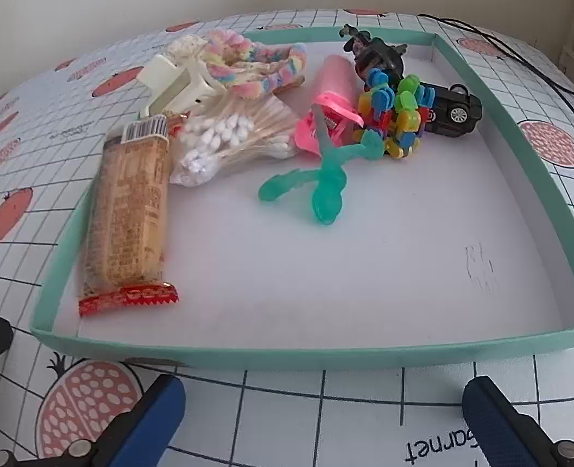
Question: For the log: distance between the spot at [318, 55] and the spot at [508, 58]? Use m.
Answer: 0.240 m

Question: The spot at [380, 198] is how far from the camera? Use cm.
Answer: 15.9 cm

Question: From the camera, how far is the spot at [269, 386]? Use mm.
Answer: 111 mm

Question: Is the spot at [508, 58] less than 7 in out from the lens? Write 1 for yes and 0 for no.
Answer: 0

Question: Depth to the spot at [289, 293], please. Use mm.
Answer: 132 mm

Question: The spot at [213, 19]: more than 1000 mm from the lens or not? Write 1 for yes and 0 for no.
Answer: 0

